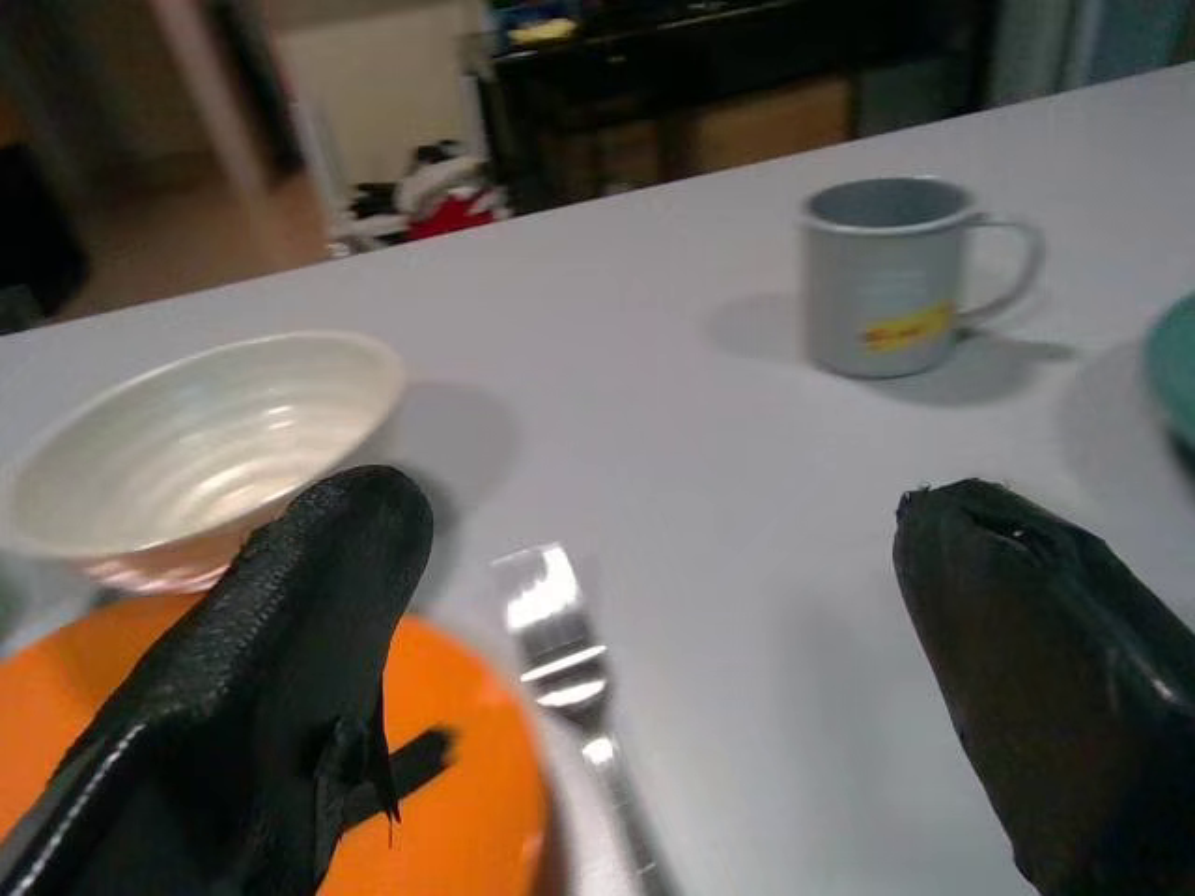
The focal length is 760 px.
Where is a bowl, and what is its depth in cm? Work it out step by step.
Position in the image: (146, 490)
Edges: (69, 563), (318, 332)
Apparent size = sqrt((318 - 69)**2 + (563 - 332)**2) = 340 px
Physical size ~ 14.6 cm
Depth = focal length * physical size / apparent size = 760 * 14.6 / 340 = 32.6 cm
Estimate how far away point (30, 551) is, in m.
0.283
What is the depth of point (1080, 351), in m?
0.376
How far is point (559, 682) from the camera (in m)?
0.262
